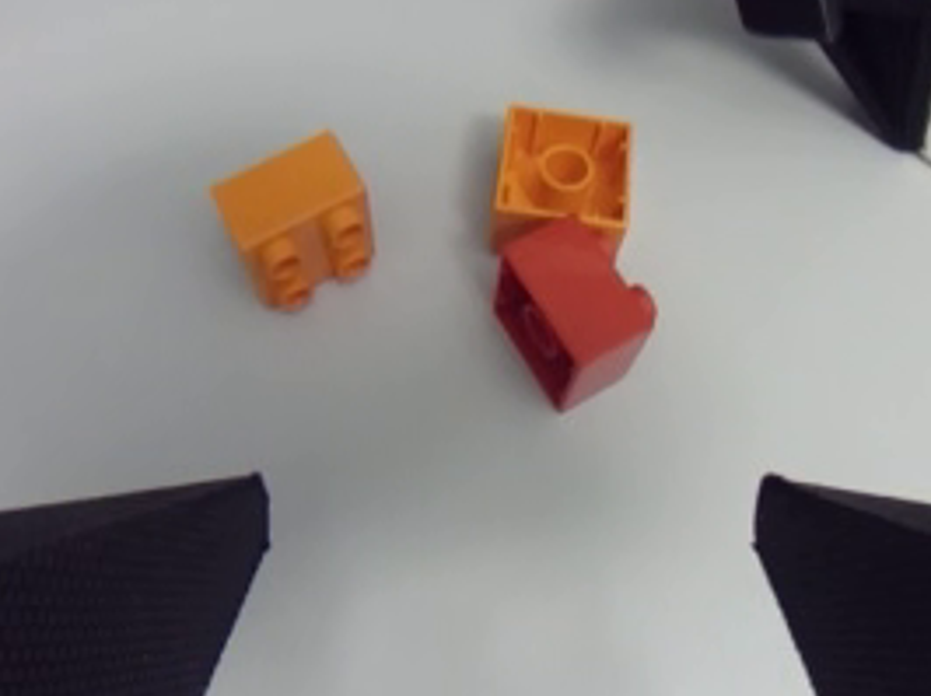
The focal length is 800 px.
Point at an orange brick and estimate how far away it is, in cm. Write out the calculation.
Pixel: (292, 204)
Opposite edges: (239, 254), (365, 194)
Size in pixels = sqrt((365 - 239)^2 + (254 - 194)^2) = 140 px
True size ≈ 3.1 cm
Distance = focal length * true size / size in pixels = 800 * 3.1 / 140 = 17.7 cm
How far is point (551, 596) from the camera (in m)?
0.17
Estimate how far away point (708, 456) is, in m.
0.19
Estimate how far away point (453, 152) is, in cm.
21.6
